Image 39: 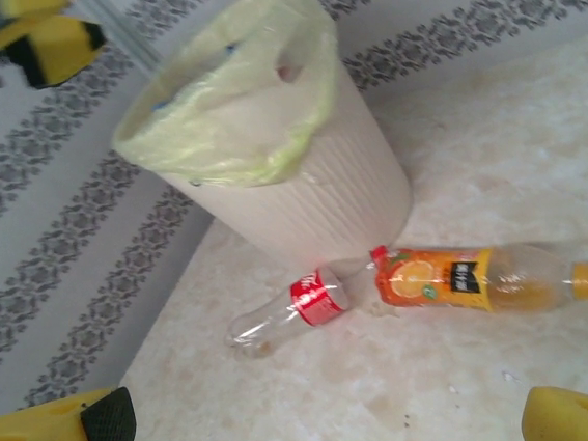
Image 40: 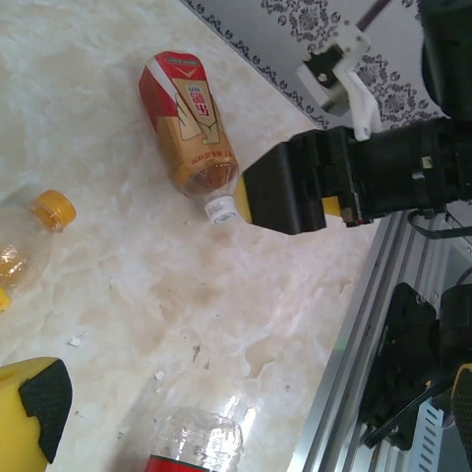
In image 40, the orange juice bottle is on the left.
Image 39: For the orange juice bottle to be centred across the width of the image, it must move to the left.
